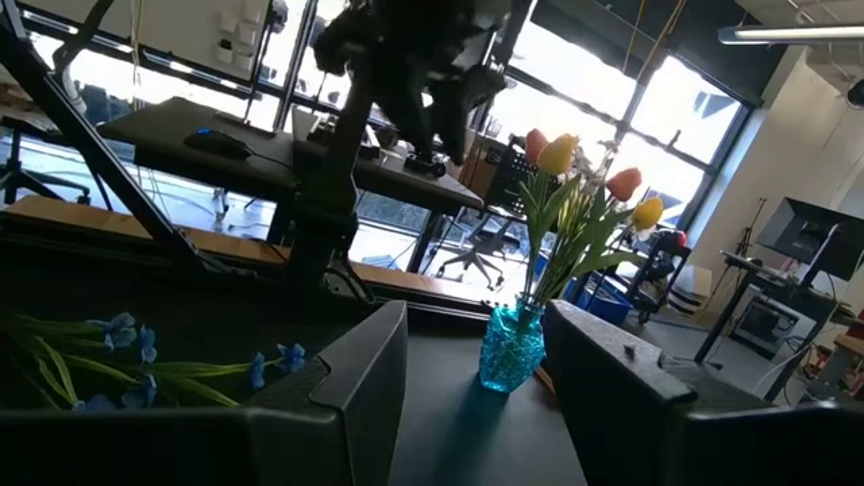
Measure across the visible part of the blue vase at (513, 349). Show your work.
Real span ≈ 12.2 cm
Endpoints: (504, 392), (524, 301)
Span in the image = √((524 − 504)² + (392 − 301)²) = 93 px
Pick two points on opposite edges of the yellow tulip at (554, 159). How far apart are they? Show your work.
Real span ≈ 4.2 cm
Endpoints: (550, 173), (563, 136)
Span in the image = √((563 − 550)² + (173 − 136)²) = 39 px
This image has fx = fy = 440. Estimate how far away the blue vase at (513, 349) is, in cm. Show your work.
Distance from the camera = focal length × real span / span in the image = 440 × 12.2 / 93 = 57.7 cm
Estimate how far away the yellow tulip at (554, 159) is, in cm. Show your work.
Distance from the camera = focal length × real span / span in the image = 440 × 4.2 / 39 = 47.4 cm
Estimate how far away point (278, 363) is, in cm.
46.1
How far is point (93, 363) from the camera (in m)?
0.364
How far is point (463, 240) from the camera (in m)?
3.670
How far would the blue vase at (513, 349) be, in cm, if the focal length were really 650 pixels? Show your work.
Distance from the camera = focal length × real span / span in the image = 650 × 12.2 / 93 = 85.3 cm
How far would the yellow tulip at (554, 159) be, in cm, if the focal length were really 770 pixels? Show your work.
Distance from the camera = focal length × real span / span in the image = 770 × 4.2 / 39 = 82.9 cm
